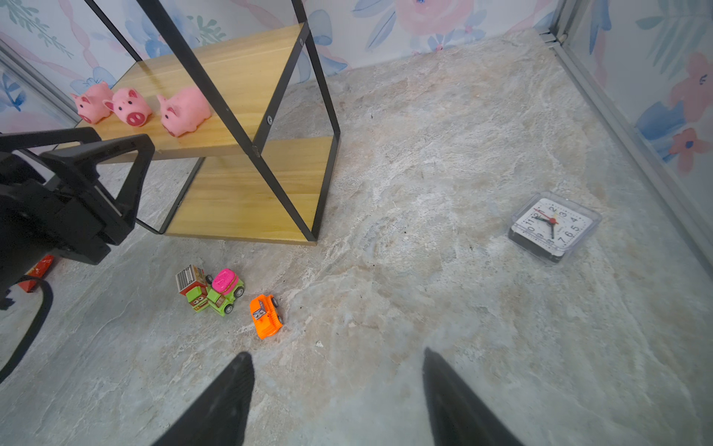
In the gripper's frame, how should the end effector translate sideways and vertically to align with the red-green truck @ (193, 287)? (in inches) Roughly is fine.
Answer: Left 7 inches, down 5 inches
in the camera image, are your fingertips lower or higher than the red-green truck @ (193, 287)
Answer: Lower
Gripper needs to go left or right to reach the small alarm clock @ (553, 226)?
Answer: Right
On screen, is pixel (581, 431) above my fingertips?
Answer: No
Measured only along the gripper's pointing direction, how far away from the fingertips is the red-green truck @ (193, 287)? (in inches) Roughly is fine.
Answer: ~8 inches
